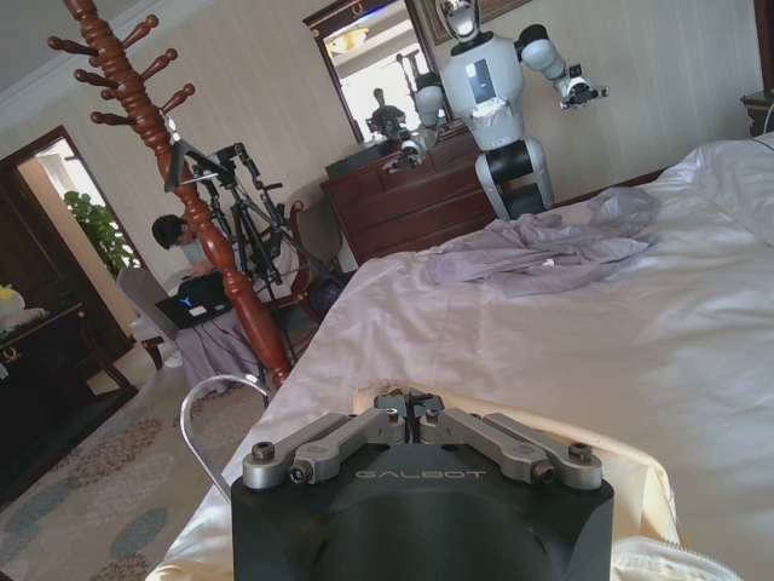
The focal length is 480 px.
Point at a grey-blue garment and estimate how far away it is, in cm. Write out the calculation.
Location: (530, 254)
Endpoints: (434, 283), (651, 222)
Span in pixels = sqrt((651 - 434)**2 + (283 - 222)**2) = 225 px
Actual span ~ 56.6 cm
Depth = focal length * actual span / span in pixels = 480 * 56.6 / 225 = 120.7 cm
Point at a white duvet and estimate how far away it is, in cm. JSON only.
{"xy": [651, 357], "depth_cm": 70.4}
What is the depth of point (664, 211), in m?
1.218
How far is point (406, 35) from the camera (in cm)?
311.9
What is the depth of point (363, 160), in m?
3.109
